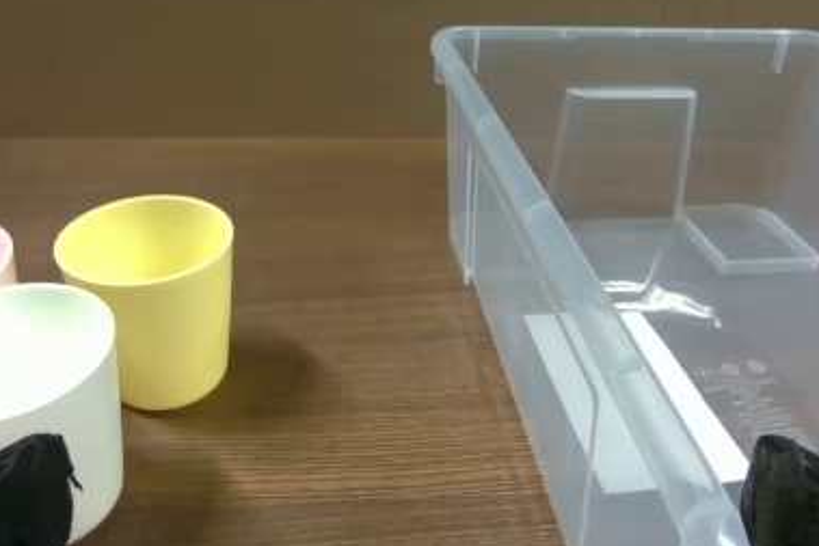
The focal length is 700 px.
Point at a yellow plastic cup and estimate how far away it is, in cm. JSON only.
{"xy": [143, 251], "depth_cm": 34.9}
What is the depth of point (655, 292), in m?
0.43
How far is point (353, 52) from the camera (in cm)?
58.3
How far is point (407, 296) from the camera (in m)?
0.42
